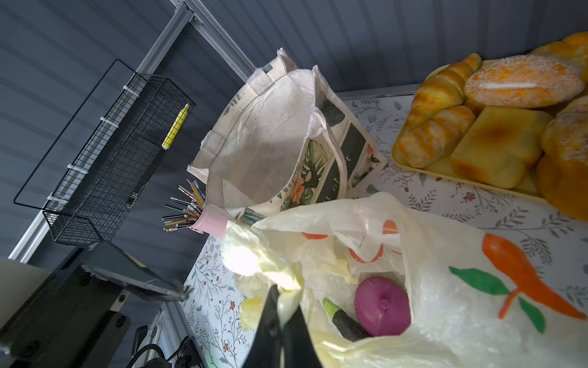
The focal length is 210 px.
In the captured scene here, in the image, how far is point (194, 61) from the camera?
624mm

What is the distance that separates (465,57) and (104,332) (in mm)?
601

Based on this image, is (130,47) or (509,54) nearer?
(509,54)

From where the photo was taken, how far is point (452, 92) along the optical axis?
0.345 m

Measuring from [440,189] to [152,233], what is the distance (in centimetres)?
73.6

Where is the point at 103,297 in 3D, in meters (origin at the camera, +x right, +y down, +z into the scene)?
(-0.147, 0.090, 0.168)

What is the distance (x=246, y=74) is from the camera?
724mm

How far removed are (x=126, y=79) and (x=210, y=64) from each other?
23.8cm

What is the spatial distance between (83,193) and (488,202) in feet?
2.677

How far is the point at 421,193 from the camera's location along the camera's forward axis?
354 millimetres

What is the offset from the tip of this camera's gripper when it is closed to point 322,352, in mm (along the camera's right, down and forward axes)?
(31, 74, 64)

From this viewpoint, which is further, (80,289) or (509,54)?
(509,54)

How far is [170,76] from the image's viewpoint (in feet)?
1.934

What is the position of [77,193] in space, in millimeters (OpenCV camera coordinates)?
(-498, 32, 498)

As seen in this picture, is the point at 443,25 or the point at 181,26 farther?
the point at 181,26

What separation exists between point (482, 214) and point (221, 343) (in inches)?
22.15

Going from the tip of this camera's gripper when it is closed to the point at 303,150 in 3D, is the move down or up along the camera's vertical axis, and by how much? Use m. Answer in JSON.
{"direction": "up", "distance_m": 0.082}

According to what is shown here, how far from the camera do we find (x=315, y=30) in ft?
1.585

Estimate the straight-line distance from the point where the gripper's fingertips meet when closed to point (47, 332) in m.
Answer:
0.166

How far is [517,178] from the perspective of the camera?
10.33 inches

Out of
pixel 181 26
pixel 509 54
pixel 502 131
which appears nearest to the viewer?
pixel 502 131

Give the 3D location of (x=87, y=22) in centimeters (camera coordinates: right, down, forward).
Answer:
(-44.2, -33.1, 46.3)

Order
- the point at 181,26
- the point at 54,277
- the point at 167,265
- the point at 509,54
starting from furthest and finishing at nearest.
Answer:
1. the point at 167,265
2. the point at 181,26
3. the point at 509,54
4. the point at 54,277

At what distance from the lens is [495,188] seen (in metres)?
0.287

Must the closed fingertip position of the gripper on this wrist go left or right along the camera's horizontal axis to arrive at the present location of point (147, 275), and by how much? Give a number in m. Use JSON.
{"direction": "left", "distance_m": 0.097}

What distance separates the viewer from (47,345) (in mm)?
135

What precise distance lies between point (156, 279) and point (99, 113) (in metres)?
0.546
